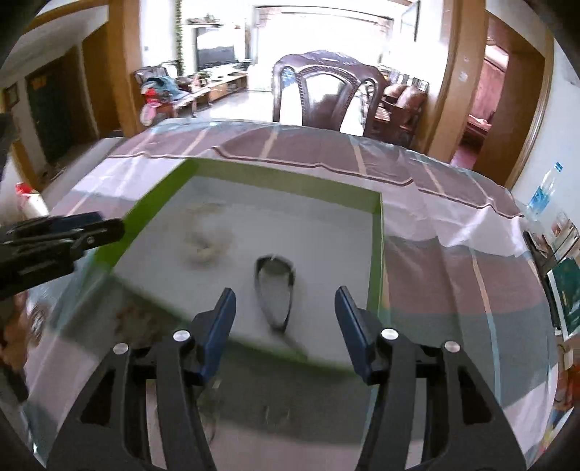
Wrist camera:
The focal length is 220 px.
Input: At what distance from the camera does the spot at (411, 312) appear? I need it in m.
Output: Roughly 0.227 m.
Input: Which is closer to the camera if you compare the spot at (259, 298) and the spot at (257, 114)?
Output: The spot at (259, 298).
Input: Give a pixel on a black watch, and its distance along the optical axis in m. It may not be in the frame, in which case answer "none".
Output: (274, 290), 0.240 m
